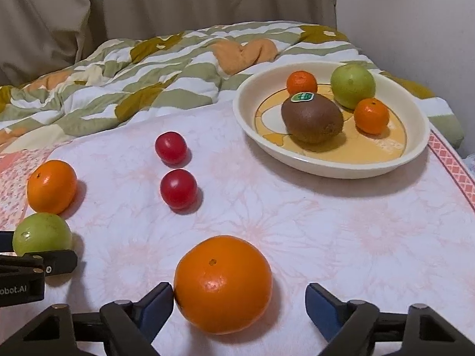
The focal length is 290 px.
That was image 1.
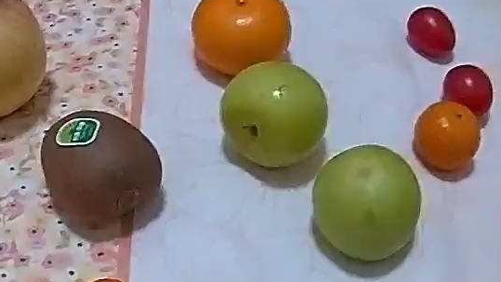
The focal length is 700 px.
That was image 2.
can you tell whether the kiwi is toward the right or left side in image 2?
Left

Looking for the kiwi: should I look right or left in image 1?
Right

